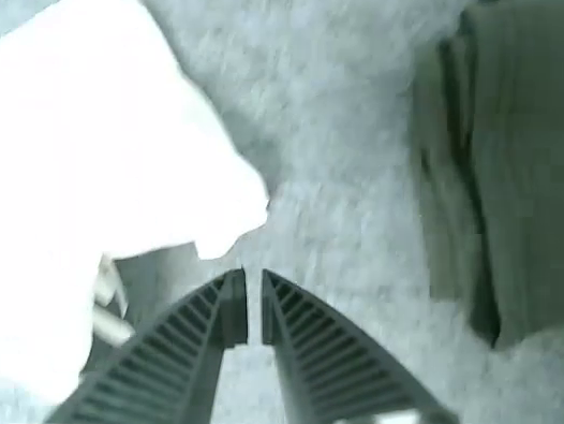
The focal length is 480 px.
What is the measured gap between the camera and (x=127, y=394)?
86mm

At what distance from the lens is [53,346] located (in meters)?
0.192

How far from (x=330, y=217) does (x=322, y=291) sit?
0.040 meters

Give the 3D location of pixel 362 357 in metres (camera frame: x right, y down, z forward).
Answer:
(0.016, 0.029, 0.096)

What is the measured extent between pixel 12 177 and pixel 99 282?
61mm

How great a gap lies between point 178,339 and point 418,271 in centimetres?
17.6

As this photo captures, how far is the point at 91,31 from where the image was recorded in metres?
0.238

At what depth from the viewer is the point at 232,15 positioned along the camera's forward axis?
0.245 meters

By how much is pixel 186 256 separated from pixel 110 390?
17.5 cm

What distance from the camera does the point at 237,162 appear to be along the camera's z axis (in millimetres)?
219

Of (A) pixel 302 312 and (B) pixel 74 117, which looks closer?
(A) pixel 302 312

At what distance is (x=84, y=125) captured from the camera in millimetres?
206

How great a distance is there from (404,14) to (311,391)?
0.205m

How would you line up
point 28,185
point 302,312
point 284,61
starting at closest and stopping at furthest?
point 302,312 < point 28,185 < point 284,61

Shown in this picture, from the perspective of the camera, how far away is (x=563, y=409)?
254mm

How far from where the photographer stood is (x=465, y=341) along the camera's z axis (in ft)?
0.834

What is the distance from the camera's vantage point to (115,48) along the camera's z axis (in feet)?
0.771

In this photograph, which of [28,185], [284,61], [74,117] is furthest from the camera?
[284,61]

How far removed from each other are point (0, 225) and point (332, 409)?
175 millimetres

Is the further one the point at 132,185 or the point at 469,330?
the point at 469,330

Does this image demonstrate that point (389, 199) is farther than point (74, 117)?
Yes

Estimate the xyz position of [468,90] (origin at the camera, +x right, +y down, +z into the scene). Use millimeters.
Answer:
(88, -57, 229)

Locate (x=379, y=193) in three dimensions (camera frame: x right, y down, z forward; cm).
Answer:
(5.0, -0.9, 24.8)
